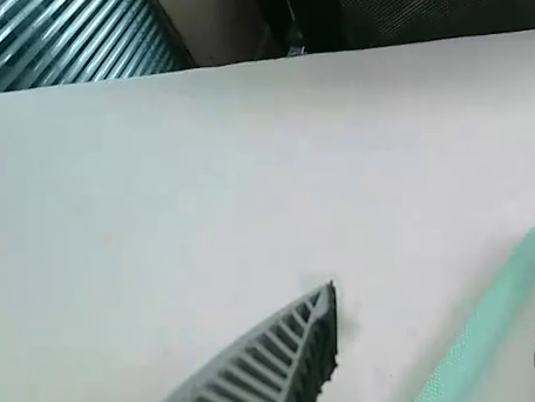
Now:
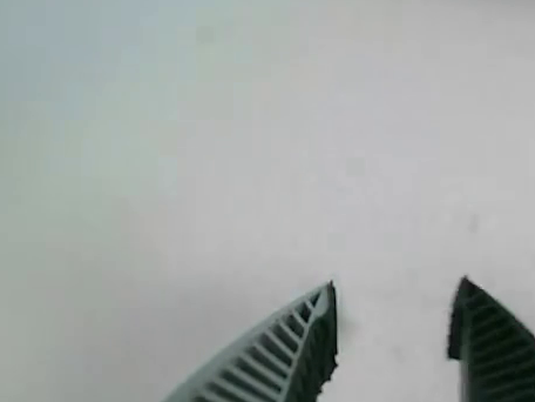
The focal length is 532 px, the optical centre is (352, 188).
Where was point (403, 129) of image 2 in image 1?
[273, 248]
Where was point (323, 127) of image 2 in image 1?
[200, 268]
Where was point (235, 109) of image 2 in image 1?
[116, 277]
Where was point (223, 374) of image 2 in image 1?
on the gripper
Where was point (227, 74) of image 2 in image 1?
[104, 247]
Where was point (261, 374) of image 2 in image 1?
on the gripper
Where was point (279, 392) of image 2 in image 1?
on the gripper
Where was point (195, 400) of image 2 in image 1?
on the gripper
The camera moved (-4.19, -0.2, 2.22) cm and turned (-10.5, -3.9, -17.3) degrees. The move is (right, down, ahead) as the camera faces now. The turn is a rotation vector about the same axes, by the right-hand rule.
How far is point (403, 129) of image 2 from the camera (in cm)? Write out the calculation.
Same point in image 1: (273, 248)
Lens distortion: small
Corrected for the turn = (273, 248) rotated by (10.5, 3.9, 17.3) degrees = (310, 131)
Disparity in x = 310 - 403 = -93 px
Pixels from centre = 310 - 352 = -42 px
Depth = (focal length × move right - pixels from centre × move ahead) / disparity = (532 × (-4.19) - (-42) × 2.22) / (-93) = (-2229.08 - (-93.24)) / (-93) = -2135.84 / (-93) = 23.0 cm
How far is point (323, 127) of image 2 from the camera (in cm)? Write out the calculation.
Same point in image 1: (200, 268)
Lens distortion: small
Corrected for the turn = (200, 268) rotated by (10.5, 3.9, 17.3) degrees = (236, 128)
Disparity in x = 236 - 323 = -87 px
Pixels from centre = 236 - 352 = -116 px
Depth = (focal length × move right - pixels from centre × move ahead) / disparity = (532 × (-4.19) - (-116) × 2.22) / (-87) = (-2229.08 - (-257.52)) / (-87) = -1971.56 / (-87) = 22.7 cm
